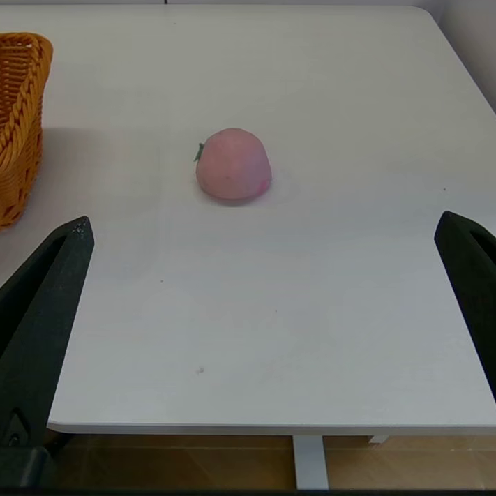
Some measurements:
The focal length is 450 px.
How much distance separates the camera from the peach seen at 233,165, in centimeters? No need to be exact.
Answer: Depth: 39 centimeters.
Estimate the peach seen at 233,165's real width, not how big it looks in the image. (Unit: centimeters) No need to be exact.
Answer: 7 centimeters
